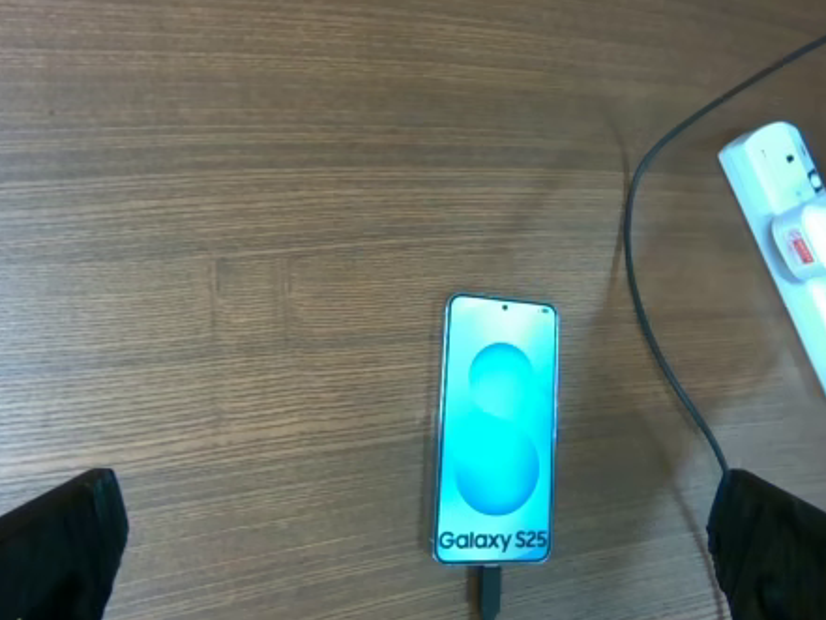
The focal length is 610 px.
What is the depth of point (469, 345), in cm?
34.3
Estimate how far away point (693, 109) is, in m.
0.434
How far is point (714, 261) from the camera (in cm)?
42.0
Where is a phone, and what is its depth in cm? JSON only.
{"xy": [495, 465], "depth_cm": 33.7}
